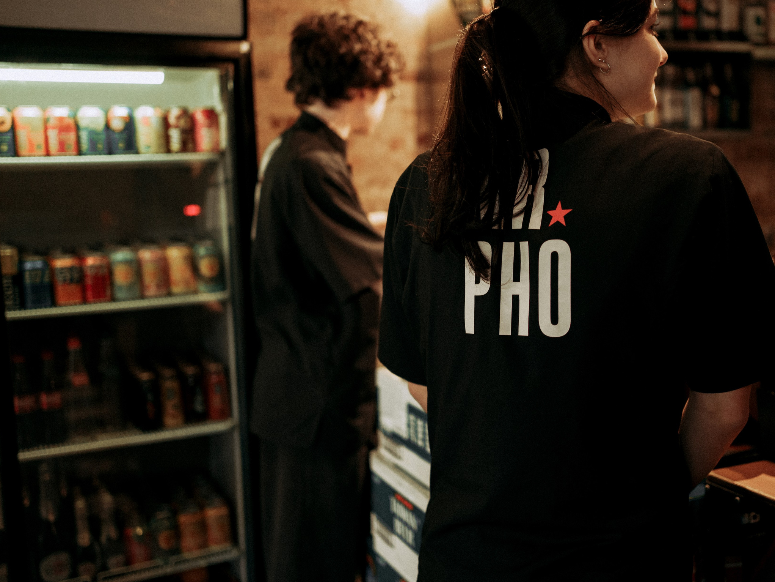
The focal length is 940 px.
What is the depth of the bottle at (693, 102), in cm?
385.0
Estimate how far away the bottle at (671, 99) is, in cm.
381.0
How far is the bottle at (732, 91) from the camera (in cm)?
392.0
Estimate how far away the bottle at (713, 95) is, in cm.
388.0
